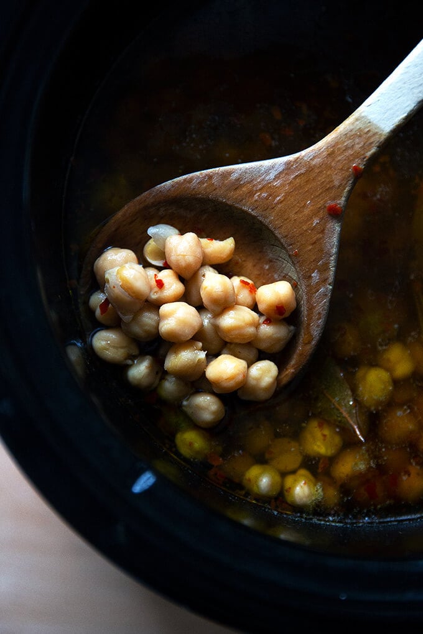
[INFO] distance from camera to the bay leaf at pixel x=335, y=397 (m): 0.254
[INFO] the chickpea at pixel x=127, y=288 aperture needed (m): 0.011
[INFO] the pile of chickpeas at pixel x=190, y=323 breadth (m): 0.056
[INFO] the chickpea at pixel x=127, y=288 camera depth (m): 0.230
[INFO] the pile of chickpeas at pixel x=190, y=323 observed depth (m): 0.234
